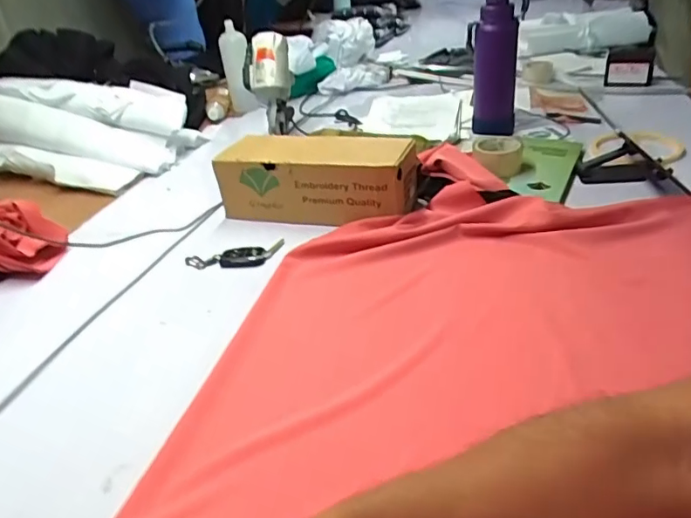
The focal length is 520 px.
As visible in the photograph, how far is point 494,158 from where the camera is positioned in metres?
0.947

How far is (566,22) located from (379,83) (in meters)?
0.650

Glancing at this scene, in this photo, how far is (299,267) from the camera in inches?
30.67

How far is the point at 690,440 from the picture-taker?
0.273 metres

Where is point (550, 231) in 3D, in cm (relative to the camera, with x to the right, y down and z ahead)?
(30.8, -4.1, 77.8)

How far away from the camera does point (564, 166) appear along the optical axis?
103.0 cm

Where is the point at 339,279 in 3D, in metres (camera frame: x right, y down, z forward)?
(-0.008, 0.029, 0.729)

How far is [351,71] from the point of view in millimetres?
1631

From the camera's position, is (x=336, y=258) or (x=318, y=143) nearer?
(x=336, y=258)

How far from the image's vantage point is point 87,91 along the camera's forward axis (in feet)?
4.001

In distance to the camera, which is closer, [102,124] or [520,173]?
[520,173]

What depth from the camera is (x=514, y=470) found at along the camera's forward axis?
311mm

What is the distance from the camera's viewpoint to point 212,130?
1539mm

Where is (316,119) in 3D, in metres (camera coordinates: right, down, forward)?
(-0.083, -0.399, 1.481)

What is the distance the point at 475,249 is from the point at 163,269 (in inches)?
19.44

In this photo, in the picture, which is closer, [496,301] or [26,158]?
[496,301]

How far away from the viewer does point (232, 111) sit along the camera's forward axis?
63.02 inches

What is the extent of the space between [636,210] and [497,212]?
20.4 cm

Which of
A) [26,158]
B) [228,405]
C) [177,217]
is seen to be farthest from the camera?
[26,158]

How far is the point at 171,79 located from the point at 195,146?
272 millimetres

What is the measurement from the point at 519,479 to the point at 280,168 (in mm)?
676

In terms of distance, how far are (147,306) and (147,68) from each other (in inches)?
38.01

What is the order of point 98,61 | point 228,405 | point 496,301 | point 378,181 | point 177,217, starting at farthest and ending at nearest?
point 98,61 → point 177,217 → point 378,181 → point 496,301 → point 228,405
